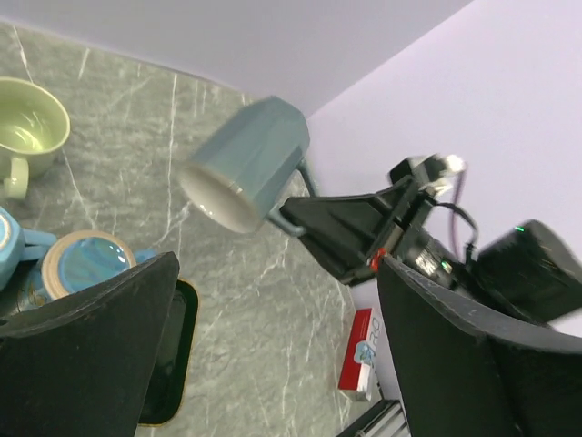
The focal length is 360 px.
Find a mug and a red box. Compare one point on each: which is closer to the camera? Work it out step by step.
Mug: pixel (250, 168), depth ≈ 27.4 cm
Red box: pixel (362, 355), depth ≈ 69.8 cm
Depths: 27.4 < 69.8
Closer to the camera: mug
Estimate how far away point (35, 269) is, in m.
0.327
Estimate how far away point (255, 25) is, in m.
0.607
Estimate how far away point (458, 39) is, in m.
0.679
